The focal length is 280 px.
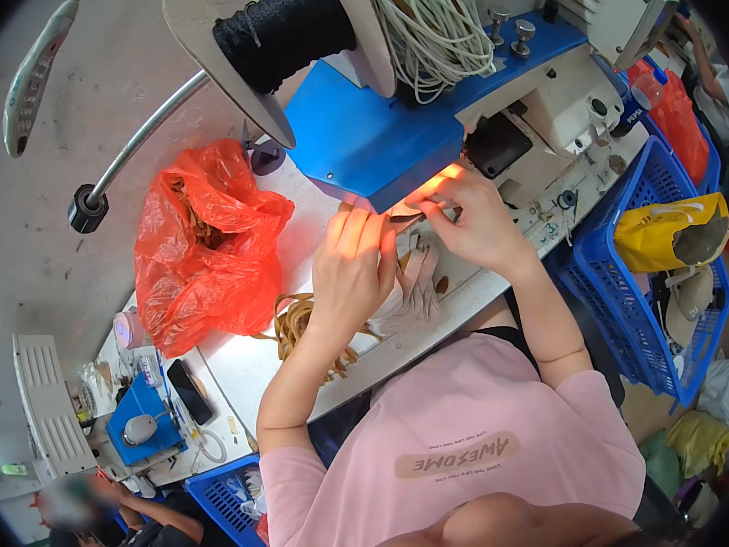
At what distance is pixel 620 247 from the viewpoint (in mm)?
392

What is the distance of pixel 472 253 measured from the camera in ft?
0.735

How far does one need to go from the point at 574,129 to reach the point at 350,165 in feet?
0.895

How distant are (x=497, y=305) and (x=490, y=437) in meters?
0.345

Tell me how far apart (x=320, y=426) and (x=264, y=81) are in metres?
0.821

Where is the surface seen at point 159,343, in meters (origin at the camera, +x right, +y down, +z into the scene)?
(-0.396, 0.137, 0.425)

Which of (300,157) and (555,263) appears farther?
(555,263)

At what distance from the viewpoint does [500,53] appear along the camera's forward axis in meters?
0.158

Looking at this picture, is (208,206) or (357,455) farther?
(208,206)

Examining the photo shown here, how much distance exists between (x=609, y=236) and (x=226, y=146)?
0.731m

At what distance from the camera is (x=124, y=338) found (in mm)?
421

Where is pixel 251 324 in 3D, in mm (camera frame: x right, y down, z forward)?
(-209, 95, 483)

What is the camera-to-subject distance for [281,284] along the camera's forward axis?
47.1 centimetres

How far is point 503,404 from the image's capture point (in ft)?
0.853

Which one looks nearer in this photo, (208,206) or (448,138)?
(448,138)

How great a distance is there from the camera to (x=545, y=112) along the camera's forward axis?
22.1 cm

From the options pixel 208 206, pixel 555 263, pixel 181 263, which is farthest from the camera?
pixel 555 263

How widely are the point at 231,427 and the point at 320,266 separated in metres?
0.501

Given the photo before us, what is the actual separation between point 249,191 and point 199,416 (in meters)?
0.511

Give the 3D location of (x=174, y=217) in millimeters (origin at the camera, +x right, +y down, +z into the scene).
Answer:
(-317, -94, 384)

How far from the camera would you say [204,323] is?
1.530ft

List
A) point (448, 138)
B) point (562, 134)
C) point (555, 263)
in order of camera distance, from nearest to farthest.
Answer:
point (448, 138)
point (562, 134)
point (555, 263)

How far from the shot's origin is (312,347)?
28.2cm
